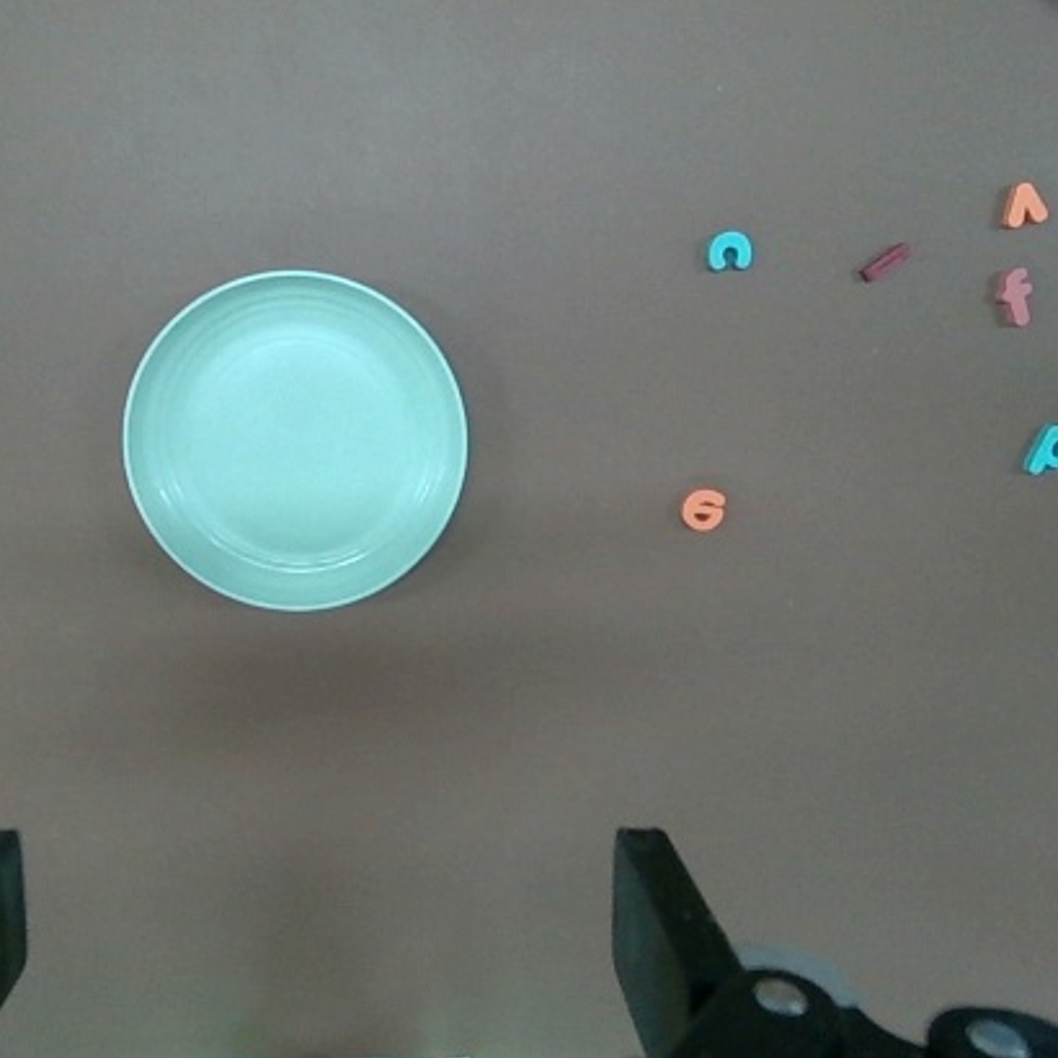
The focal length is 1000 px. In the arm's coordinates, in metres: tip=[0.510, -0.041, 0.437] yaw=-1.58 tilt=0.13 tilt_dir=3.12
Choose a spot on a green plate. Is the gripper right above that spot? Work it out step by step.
Green plate: pixel (292, 411)
Where the gripper would land: (367, 421)
Error right in the picture ≈ -0.044 m
Error up in the picture ≈ 0.007 m
Picture right, in the arm's axes = (cos(yaw), sin(yaw)) = (cos(-1.58), sin(-1.58)) = (-0.009, -1.000)
Picture up, in the arm's axes = (-sin(yaw), cos(yaw)) = (1.000, -0.009)
Move = error right × picture right + error up × picture up = -0.044 × (-0.009, -1.000) + 0.007 × (1.000, -0.009) = (0.007, 0.044) m
Target = tip + move = (0.510, -0.041) + (0.007, 0.044) = (0.517, 0.003) m
Distance to move = √(0.007² + 0.044²) = 0.045 m
Lined up (within 0.02 m)? 0.045 ≥ 0.02, so no
